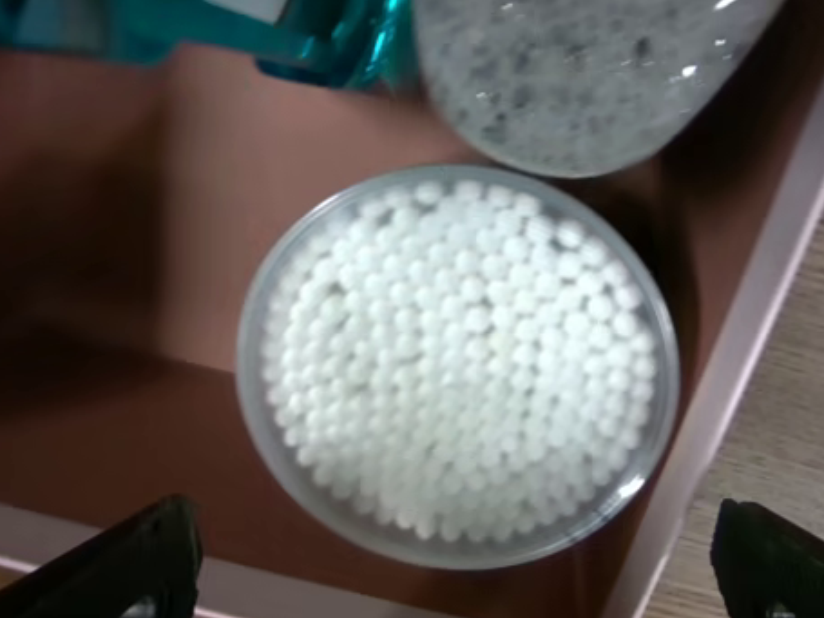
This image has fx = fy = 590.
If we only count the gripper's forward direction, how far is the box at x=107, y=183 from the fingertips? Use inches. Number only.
4.4
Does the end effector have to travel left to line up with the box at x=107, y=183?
Yes.
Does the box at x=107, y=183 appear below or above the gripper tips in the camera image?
Above.
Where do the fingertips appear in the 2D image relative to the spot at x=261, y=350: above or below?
Below.
